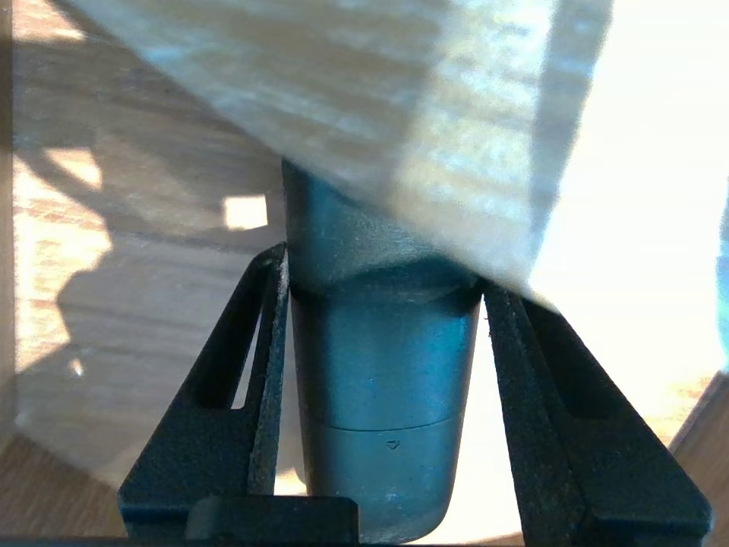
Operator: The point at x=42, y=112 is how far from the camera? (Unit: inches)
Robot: It's about 4.7 in away.
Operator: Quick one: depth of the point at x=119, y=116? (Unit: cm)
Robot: The camera is 12.3 cm from the point at x=119, y=116.
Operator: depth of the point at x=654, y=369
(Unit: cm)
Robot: Around 18.8 cm.
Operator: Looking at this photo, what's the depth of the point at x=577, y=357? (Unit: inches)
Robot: That's 3.9 in.
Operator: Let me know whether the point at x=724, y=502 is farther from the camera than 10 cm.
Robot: yep
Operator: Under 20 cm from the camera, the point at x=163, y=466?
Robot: yep
